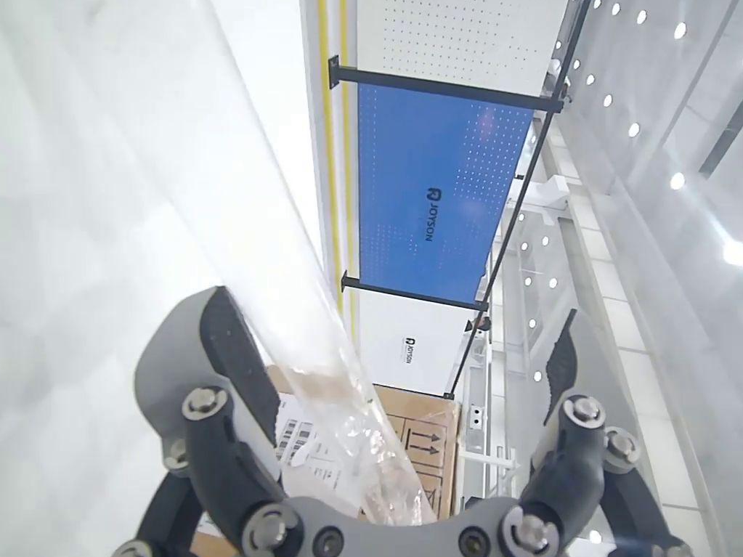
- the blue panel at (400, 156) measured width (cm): 89.2
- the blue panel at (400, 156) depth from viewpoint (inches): 78.9
